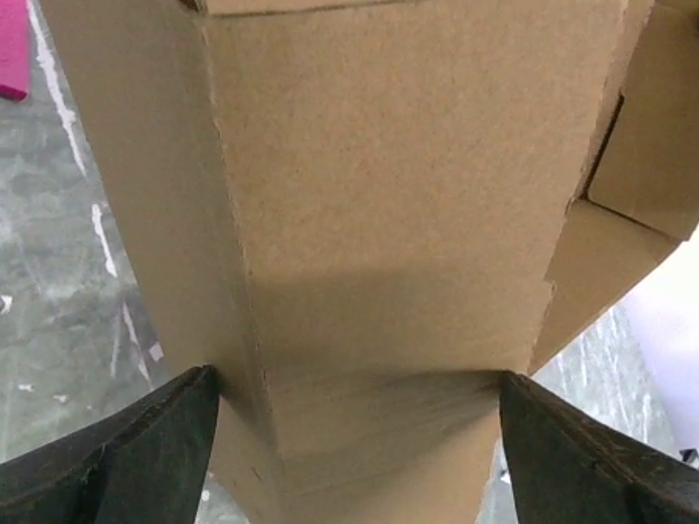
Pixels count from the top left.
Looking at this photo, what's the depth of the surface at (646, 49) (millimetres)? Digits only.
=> 284
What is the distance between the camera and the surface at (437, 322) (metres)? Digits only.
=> 0.121
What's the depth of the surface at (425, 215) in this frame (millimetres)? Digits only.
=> 103
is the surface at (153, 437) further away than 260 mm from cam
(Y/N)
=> N
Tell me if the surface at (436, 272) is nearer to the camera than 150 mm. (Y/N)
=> Y
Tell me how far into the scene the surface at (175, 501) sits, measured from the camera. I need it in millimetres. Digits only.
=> 120
